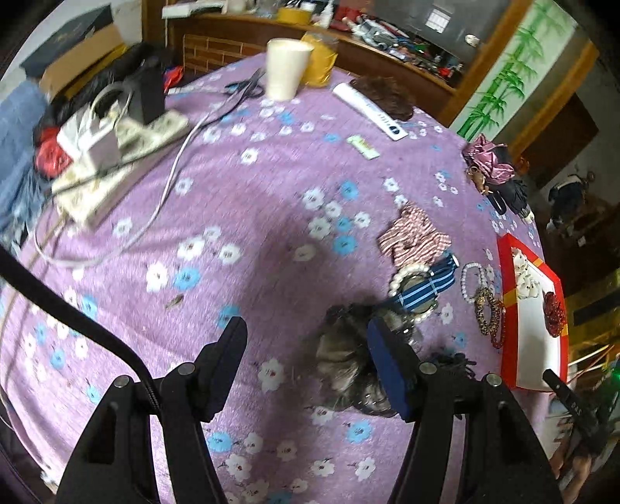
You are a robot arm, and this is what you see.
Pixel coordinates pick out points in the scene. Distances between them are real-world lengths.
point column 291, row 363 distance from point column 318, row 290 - 71mm.
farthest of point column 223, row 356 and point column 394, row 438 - Point column 394, row 438.
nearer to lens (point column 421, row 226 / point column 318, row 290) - Point column 318, row 290.
